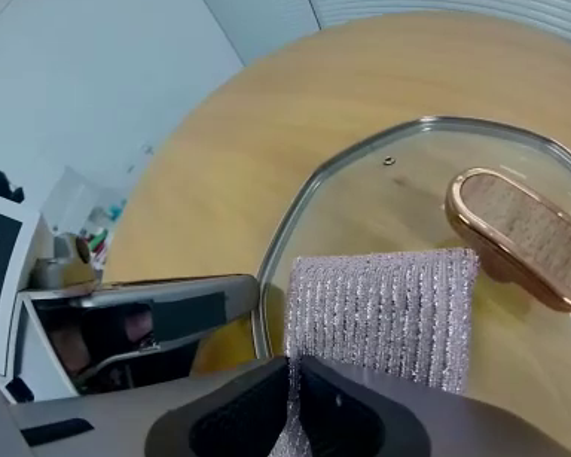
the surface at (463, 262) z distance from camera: 9.2 centimeters
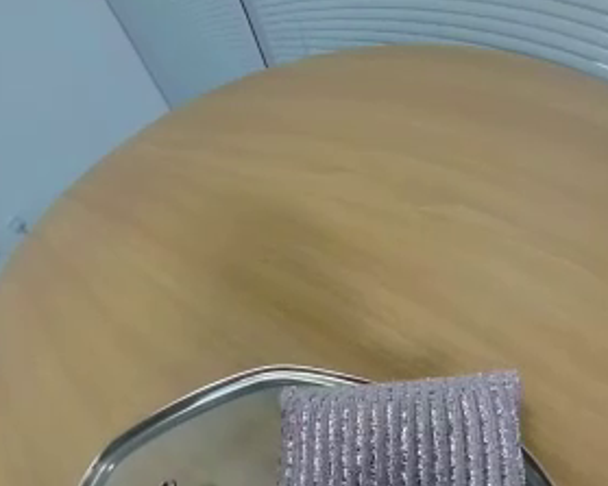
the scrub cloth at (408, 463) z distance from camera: 8.9 centimeters
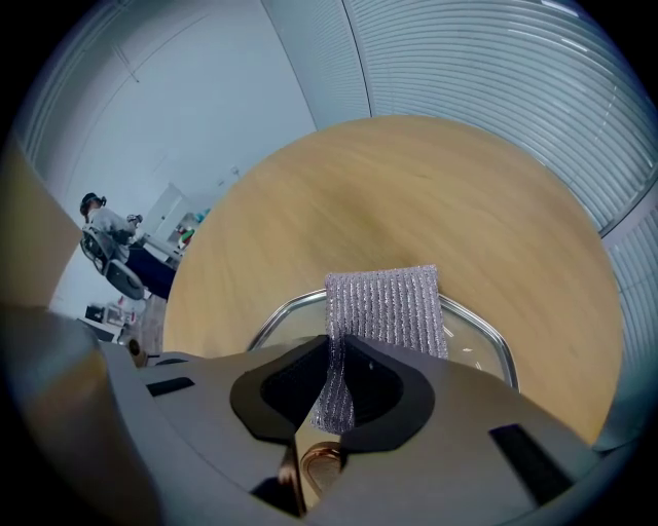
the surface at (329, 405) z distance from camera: 9.7 centimeters
